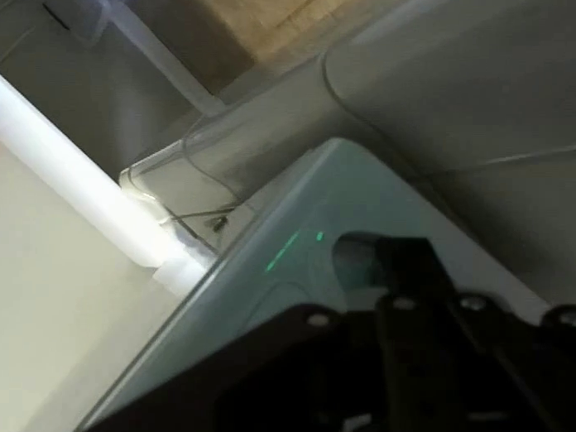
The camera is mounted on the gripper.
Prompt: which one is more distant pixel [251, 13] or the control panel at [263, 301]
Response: pixel [251, 13]

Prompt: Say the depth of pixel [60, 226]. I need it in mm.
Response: approx. 2481 millimetres

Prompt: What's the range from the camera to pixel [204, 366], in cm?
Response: approx. 10.5 centimetres

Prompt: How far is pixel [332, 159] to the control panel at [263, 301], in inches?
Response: approx. 1.9 inches

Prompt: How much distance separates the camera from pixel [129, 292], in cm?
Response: approx. 260.3 centimetres

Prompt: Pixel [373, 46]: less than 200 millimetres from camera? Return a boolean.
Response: true

